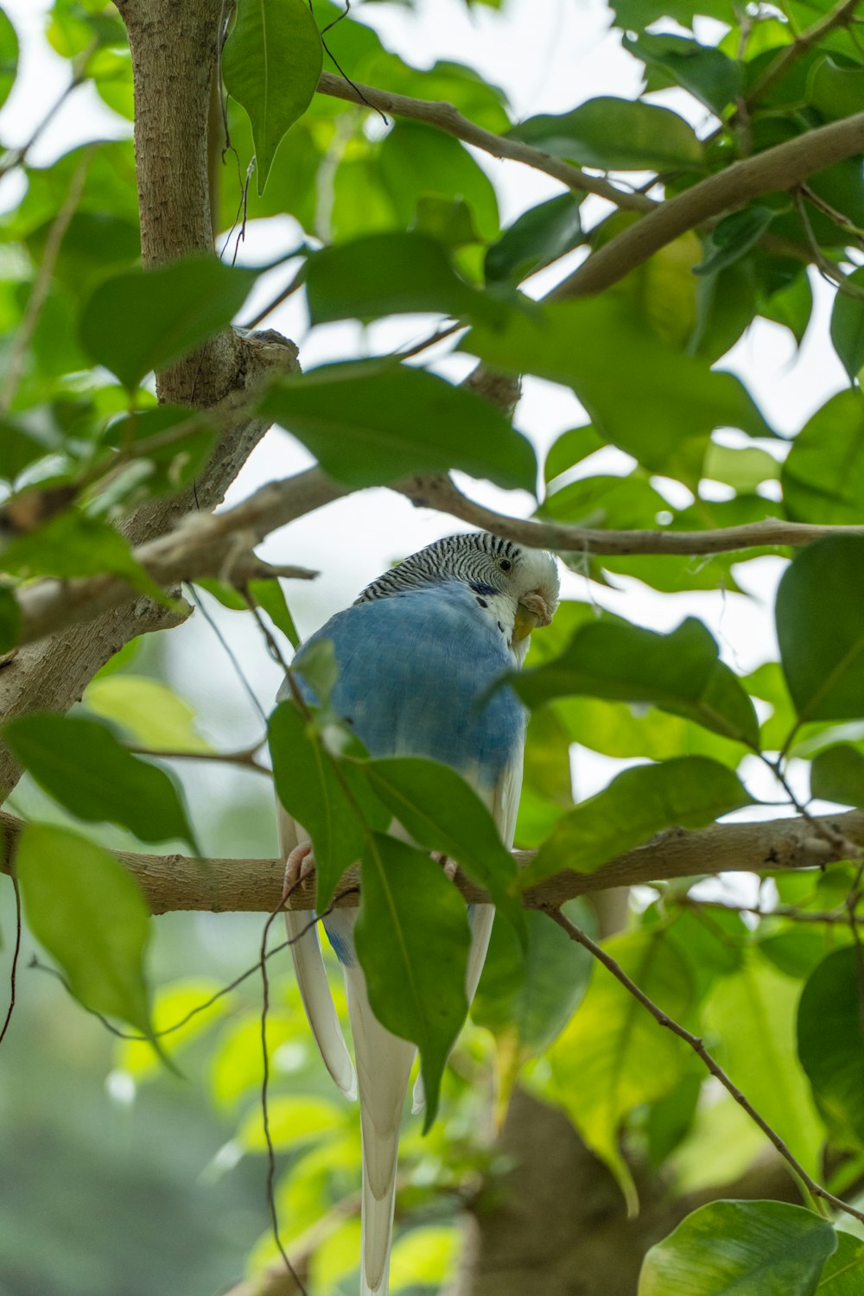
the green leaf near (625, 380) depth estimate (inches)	13.4
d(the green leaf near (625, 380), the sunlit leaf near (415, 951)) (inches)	6.0
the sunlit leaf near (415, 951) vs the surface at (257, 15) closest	sunlit leaf near (415, 951)
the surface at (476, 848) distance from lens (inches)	15.7
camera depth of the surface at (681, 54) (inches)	19.7
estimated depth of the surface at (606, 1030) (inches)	23.5
